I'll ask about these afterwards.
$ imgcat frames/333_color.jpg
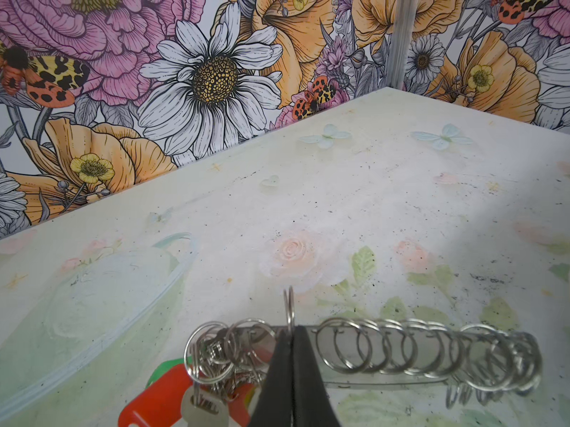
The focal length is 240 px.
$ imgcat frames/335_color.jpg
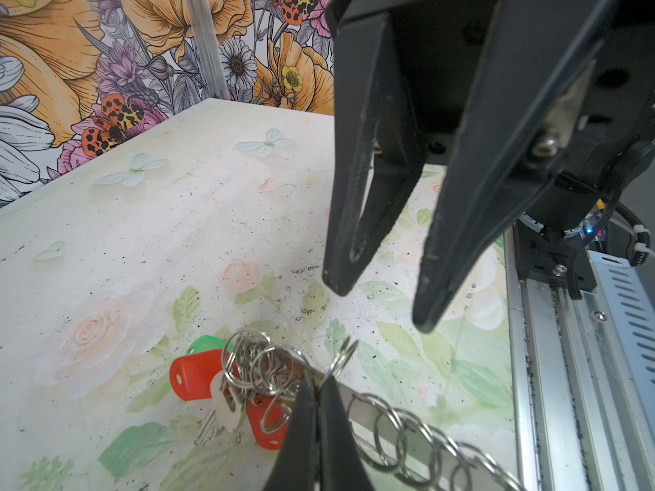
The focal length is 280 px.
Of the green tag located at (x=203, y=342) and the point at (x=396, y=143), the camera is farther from the green tag located at (x=203, y=342).
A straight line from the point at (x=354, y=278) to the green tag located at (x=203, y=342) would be 8.9 in long.
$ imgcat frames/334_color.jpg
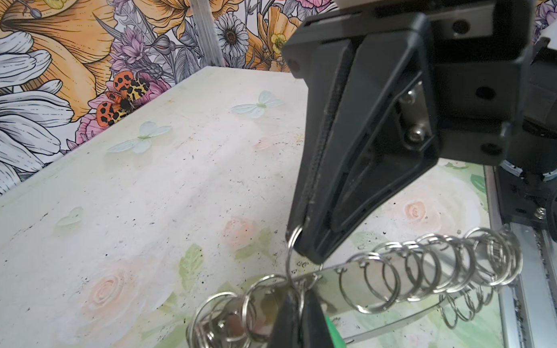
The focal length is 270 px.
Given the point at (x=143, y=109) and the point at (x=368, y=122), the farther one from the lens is the point at (x=143, y=109).
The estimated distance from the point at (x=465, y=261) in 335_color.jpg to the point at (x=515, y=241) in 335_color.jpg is 13.1 in.
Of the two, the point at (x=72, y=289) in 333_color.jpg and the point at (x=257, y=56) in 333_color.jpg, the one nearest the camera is the point at (x=72, y=289) in 333_color.jpg.
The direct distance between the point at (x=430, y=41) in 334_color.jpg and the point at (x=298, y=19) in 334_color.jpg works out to 26.5 in.
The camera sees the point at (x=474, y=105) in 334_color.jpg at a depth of 4.1 in.
